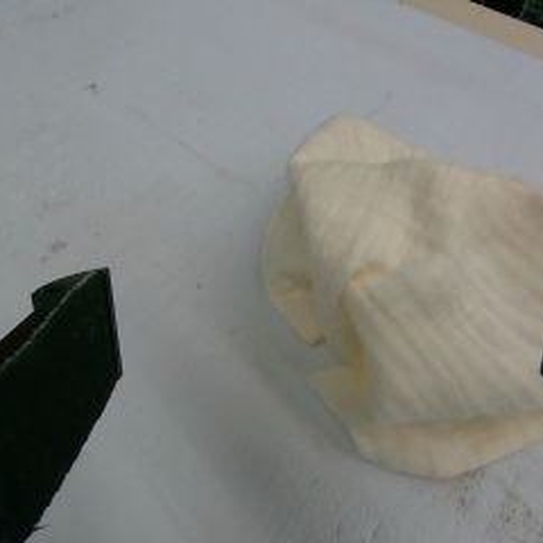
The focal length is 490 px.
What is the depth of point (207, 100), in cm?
33.7
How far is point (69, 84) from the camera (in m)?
0.350
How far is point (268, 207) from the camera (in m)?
0.279
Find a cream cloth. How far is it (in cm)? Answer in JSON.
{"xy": [419, 245], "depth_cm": 16.1}
